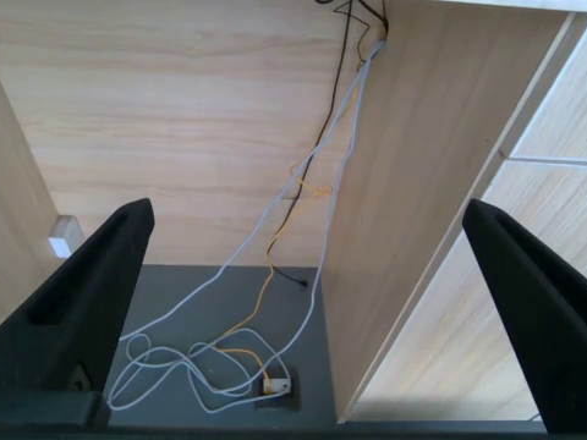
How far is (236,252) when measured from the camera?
1179 millimetres

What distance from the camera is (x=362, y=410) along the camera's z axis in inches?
32.66

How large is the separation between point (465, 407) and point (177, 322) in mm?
709

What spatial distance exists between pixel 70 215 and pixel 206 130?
0.457 m

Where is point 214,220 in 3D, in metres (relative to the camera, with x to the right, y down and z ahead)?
(-0.210, 0.005, 1.091)

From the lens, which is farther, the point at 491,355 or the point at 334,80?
the point at 334,80

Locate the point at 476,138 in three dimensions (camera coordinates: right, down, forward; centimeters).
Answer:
(19.3, -8.5, 44.3)

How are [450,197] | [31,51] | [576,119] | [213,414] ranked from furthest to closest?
[213,414], [31,51], [450,197], [576,119]

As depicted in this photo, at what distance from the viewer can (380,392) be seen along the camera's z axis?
77.0 centimetres

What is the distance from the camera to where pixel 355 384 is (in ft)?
2.752

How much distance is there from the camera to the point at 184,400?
969 mm

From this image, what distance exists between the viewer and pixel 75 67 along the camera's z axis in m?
0.789

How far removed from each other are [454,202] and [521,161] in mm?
106

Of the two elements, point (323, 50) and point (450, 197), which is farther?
point (323, 50)

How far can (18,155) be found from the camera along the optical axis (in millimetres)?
861

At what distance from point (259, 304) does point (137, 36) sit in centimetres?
71.8

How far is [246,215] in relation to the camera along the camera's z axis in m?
1.080

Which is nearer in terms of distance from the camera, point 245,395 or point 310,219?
point 245,395

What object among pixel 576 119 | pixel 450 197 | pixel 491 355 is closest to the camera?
pixel 576 119

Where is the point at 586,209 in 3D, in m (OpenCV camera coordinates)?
(0.299, -0.010, 0.430)

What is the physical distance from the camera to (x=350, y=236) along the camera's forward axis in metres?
0.906

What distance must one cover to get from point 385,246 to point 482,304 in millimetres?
183

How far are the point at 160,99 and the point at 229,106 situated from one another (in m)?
0.140
